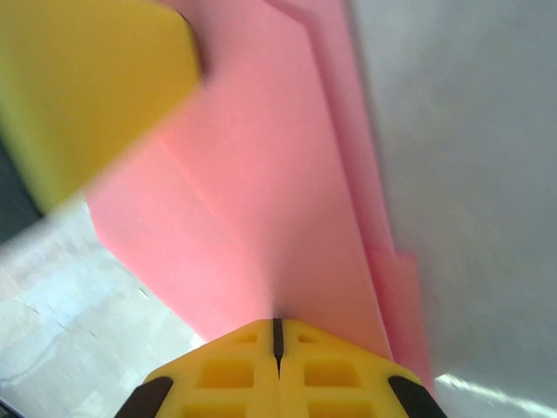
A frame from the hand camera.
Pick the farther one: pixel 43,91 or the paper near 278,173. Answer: The paper near 278,173.
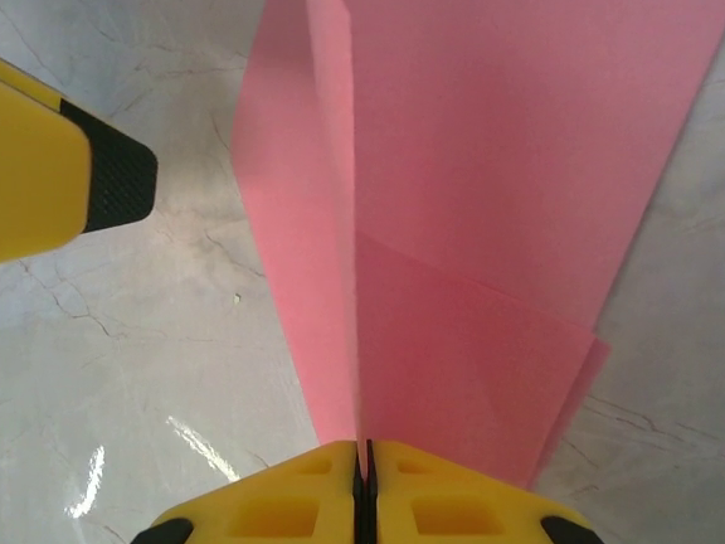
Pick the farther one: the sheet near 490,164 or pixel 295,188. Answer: Pixel 295,188.
